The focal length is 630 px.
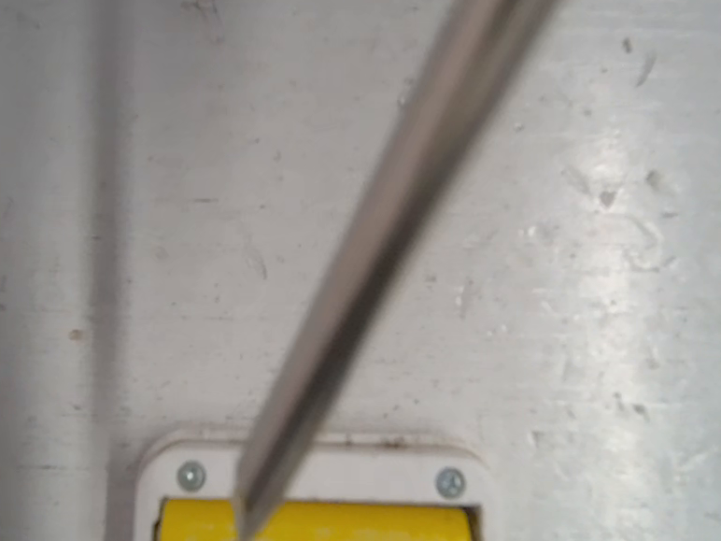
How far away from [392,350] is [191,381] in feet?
0.105

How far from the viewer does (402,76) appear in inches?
4.18

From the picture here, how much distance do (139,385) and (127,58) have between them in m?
0.050

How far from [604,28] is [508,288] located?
0.043 metres

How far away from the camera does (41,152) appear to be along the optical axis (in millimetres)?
98

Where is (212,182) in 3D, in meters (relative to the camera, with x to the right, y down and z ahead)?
(-0.024, -0.013, 0.100)

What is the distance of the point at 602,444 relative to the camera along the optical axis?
0.335ft

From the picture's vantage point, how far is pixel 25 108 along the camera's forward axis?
0.099 m

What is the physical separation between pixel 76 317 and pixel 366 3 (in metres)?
0.068

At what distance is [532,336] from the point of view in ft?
0.338

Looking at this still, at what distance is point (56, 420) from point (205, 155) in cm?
4.6

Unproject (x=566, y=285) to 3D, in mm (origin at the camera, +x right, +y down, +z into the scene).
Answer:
(32, 3, 105)

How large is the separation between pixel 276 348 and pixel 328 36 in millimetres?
49

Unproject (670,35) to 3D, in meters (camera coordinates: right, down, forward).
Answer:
(0.049, -0.035, 0.112)

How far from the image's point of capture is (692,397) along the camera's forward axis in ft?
0.343

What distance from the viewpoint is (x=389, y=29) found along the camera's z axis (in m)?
0.107

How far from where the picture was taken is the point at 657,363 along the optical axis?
4.11 inches

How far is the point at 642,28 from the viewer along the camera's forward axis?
111 millimetres
